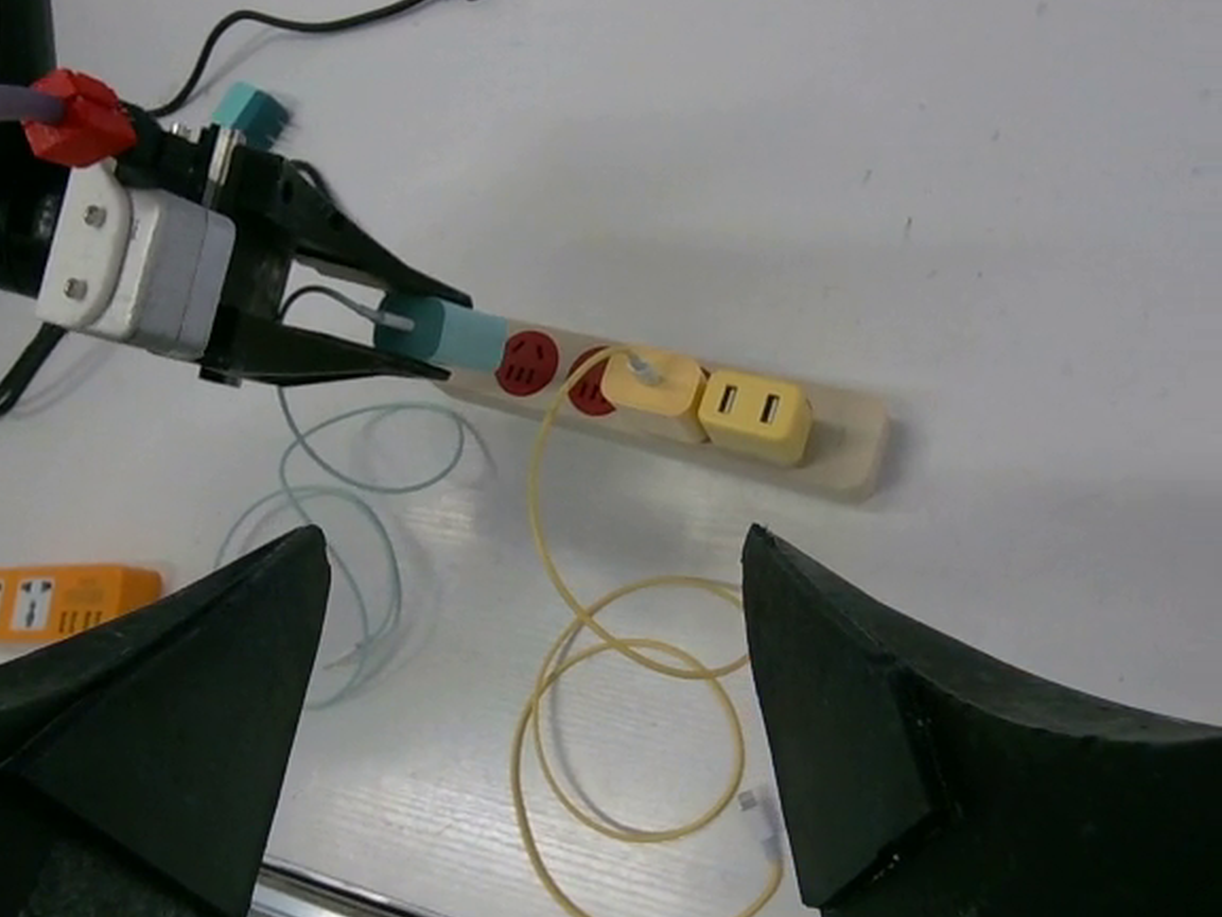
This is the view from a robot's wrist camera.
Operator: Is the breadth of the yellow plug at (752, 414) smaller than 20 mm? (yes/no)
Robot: No
